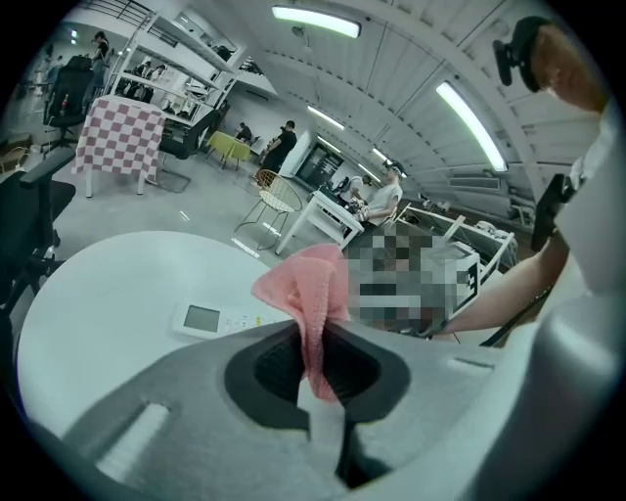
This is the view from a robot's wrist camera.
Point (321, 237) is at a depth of 2.82 metres.
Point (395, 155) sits 3.30 metres from the camera.
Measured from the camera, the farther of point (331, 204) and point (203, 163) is point (203, 163).
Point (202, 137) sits 2.14 metres from the camera.
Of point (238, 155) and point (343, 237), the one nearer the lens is point (343, 237).
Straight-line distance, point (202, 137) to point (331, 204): 3.07 metres.
